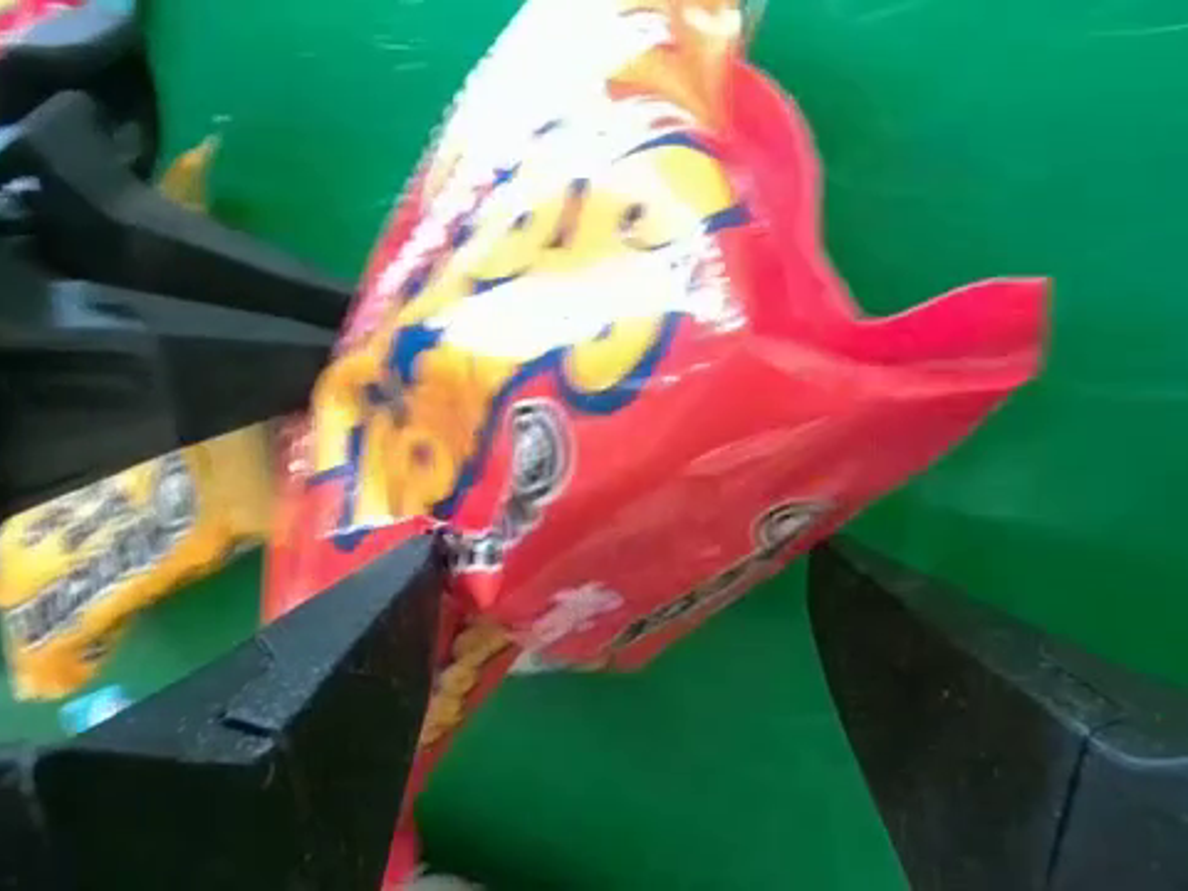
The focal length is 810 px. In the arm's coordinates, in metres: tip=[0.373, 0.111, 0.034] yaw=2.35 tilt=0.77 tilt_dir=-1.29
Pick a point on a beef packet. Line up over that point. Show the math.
Beef packet: pixel (624, 404)
Where the gripper would land: (646, 582)
Error right in the image ≈ 0.012 m (measured in the arm's xy plane; from this camera angle, the point appears left of the landing spot)
Error up in the image ≈ 0.023 m
Image right, in the arm's axes = (cos(yaw), sin(yaw)) = (cos(2.35), sin(2.35)) = (-0.703, 0.711)
Image up, in the arm's axes = (-sin(yaw), cos(yaw)) = (-0.711, -0.703)
Move = error right * image right + error up * image up = 0.012 * (-0.703, 0.711) + 0.023 * (-0.711, -0.703) = (-0.025, -0.008) m
Goal = tip + move = (0.373, 0.111) + (-0.025, -0.008) = (0.348, 0.103) m
Distance to move = sqrt((-0.025)^2 + (-0.008)^2) = 0.026 m
Already lined up (within 0.02 m)? 0.026 >= 0.02, so no
